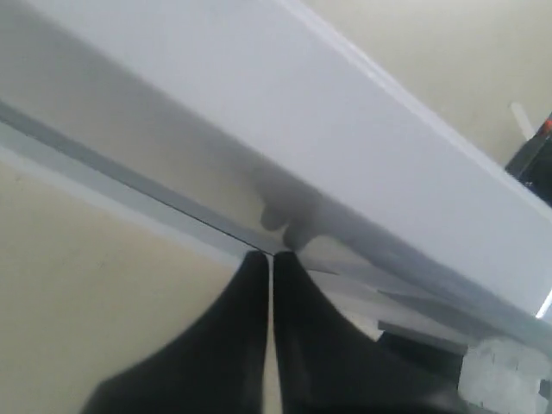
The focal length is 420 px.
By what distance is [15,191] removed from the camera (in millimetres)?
268

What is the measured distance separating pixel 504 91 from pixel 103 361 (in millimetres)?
497

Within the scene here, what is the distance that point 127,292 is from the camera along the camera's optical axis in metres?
0.29

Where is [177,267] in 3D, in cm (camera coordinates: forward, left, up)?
(30.9, 7.1, -5.8)

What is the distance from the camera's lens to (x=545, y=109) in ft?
1.76

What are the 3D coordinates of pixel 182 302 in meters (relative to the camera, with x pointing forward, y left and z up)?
(0.310, 0.067, -0.083)

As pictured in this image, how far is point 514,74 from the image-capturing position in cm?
51.3

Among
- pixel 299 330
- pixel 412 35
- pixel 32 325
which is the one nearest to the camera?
pixel 299 330

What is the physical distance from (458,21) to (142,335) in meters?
0.45

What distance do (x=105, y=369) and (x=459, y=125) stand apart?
1.331 feet

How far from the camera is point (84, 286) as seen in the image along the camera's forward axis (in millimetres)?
281

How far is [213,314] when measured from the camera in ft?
0.26

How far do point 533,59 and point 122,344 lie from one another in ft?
1.83

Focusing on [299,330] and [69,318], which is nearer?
[299,330]

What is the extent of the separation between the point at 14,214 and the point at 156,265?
9.4 cm

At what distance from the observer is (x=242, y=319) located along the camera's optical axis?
3.11 inches

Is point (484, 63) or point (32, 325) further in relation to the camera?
point (484, 63)

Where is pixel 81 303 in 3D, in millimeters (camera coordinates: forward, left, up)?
(279, 126, -75)

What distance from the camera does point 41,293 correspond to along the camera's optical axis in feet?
0.89

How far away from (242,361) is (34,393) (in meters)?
0.27

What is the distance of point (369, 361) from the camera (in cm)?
6.2

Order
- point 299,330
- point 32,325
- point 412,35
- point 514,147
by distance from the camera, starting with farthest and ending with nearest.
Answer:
1. point 514,147
2. point 412,35
3. point 32,325
4. point 299,330

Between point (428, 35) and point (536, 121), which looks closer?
point (428, 35)
